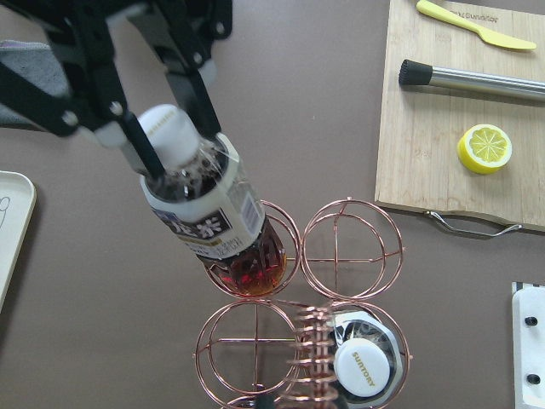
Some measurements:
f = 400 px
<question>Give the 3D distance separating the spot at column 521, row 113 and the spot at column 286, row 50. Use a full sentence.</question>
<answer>Between the spot at column 521, row 113 and the spot at column 286, row 50, the distance is 32.8 cm.</answer>
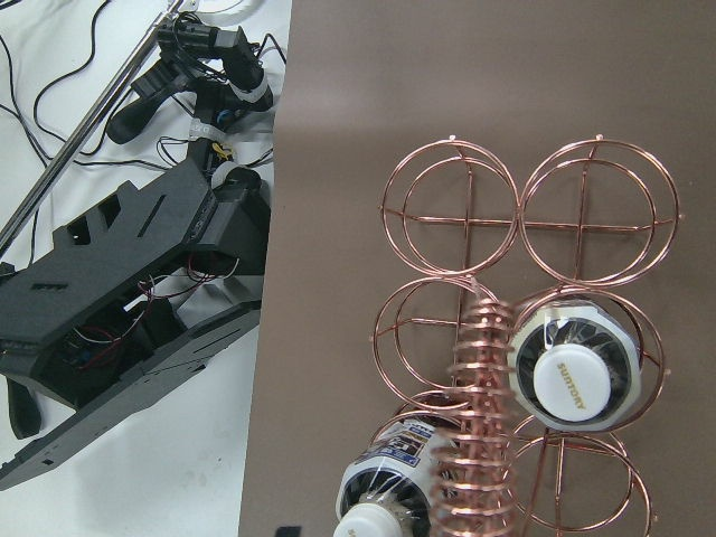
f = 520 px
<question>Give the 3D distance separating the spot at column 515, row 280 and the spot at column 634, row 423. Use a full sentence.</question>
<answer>Between the spot at column 515, row 280 and the spot at column 634, row 423, the distance is 14.1 cm.</answer>
